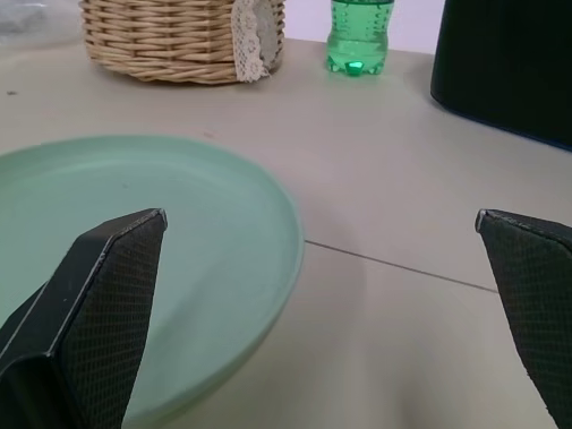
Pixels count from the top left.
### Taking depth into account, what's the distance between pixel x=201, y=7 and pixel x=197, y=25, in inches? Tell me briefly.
The distance from pixel x=201, y=7 to pixel x=197, y=25 is 0.6 inches.

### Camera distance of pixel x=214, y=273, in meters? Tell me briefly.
The depth of pixel x=214, y=273 is 0.193 meters.

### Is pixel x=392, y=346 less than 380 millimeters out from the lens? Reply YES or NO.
YES.

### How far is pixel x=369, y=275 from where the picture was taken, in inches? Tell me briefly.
Seen from the camera, pixel x=369, y=275 lies at a depth of 8.1 inches.

